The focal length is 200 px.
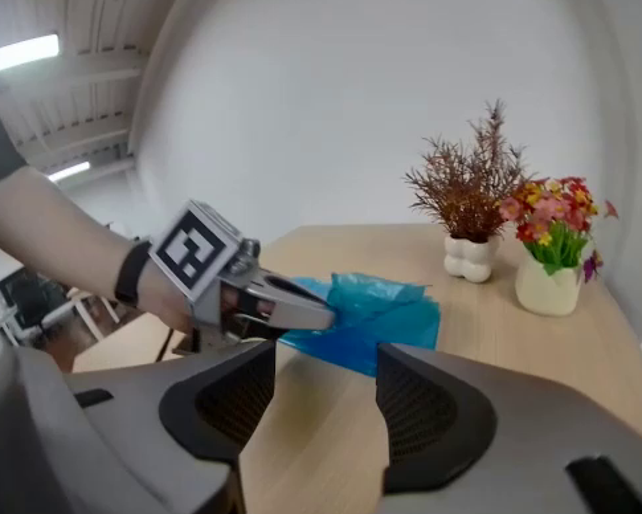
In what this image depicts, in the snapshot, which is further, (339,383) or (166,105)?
(166,105)

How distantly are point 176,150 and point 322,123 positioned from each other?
166.6cm

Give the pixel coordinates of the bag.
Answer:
[381,310]

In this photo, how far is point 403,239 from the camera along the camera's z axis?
1.859 ft

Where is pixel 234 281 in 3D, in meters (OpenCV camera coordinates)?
(-0.073, 0.022, 0.162)

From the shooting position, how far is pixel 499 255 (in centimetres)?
36.0

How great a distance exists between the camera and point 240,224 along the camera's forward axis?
131.9cm

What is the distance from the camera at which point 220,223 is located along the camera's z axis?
162 mm

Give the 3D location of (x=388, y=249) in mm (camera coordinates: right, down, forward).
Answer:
(186, -18, 530)

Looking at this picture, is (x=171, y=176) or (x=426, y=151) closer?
(x=426, y=151)

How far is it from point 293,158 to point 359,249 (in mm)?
551

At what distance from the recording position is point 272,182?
96.8cm

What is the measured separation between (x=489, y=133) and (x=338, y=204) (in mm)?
627

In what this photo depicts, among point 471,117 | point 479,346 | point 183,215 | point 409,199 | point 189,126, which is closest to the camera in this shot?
point 183,215

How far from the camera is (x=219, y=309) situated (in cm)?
16.2

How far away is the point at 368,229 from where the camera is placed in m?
0.704

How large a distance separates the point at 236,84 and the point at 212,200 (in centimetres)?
87.4

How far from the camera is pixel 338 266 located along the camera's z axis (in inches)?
20.18
